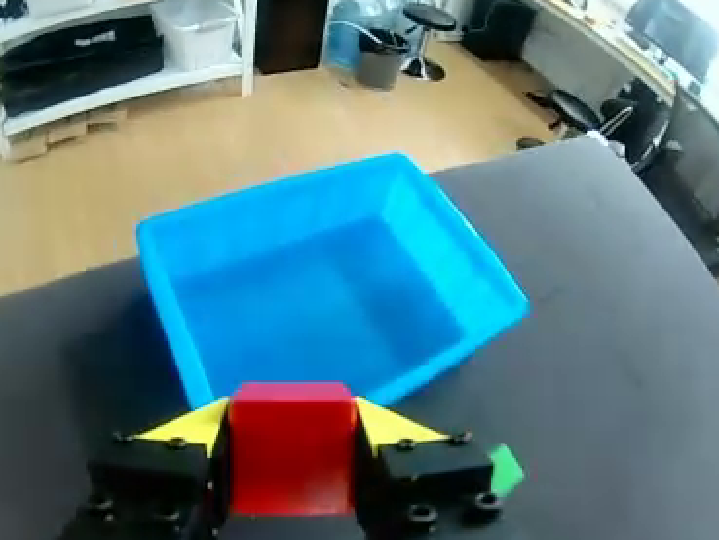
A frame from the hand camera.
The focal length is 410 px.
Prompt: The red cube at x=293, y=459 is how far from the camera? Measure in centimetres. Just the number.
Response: 11.0

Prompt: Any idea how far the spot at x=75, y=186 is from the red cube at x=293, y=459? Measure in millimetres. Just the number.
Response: 1476

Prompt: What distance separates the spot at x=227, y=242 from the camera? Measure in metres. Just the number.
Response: 0.292

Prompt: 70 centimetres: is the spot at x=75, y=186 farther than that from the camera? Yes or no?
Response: yes

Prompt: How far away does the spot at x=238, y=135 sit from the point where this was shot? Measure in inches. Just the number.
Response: 58.2

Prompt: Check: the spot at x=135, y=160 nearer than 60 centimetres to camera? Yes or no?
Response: no

